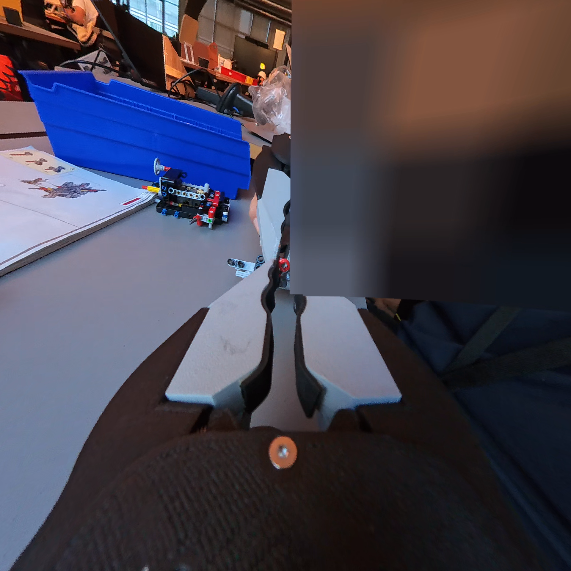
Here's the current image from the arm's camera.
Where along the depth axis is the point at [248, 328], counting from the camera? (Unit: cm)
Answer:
8.6
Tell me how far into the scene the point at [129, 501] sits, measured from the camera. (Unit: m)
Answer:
0.043
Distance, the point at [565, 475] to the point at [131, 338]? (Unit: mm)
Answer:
302
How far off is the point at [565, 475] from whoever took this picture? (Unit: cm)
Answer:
14.7
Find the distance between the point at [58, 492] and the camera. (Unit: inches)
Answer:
4.5
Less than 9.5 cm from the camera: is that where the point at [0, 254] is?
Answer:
no
